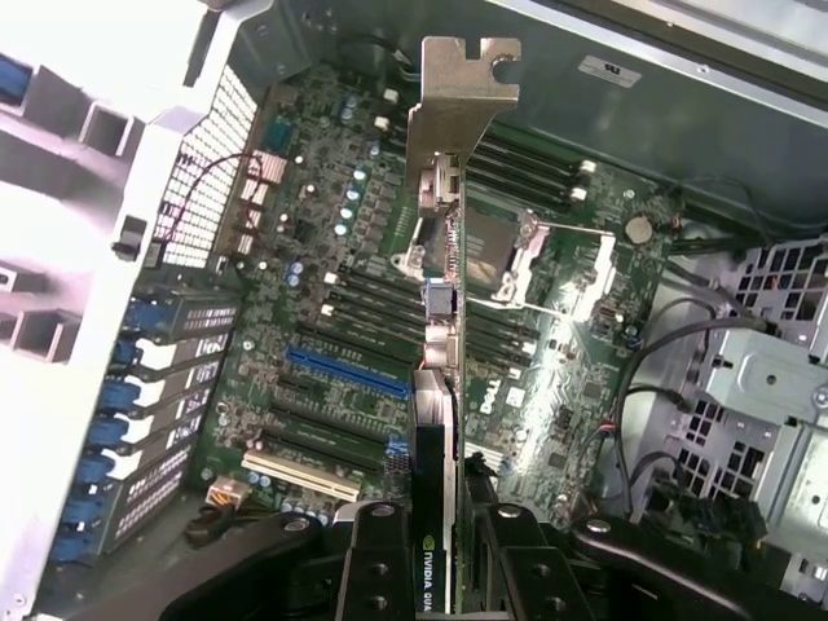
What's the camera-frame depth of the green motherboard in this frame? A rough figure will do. ~37cm
